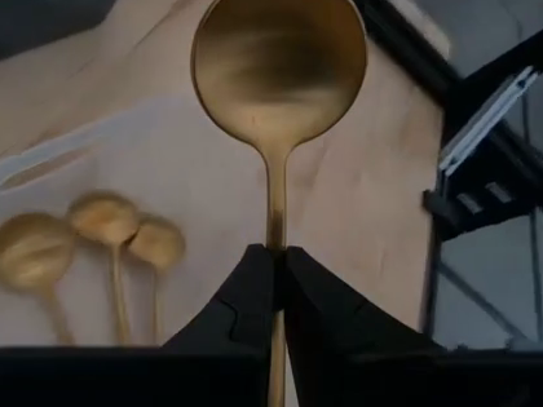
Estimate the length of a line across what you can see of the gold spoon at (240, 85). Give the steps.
Physical size: about 3.9 cm
Edges: (192, 63), (329, 127)
Size in the image = sqrt((329 - 192)^2 + (127 - 63)^2) = 151 px
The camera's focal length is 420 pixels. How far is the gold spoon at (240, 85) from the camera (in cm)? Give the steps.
Distance = focal length * physical size / size in the image = 420 * 3.9 / 151 = 10.8 cm
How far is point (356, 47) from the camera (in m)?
0.106
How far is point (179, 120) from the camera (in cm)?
30.7
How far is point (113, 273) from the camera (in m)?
0.239
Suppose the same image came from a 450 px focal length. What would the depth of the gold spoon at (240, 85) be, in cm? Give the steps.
Distance = focal length * physical size / size in the image = 450 * 3.9 / 151 = 11.6 cm
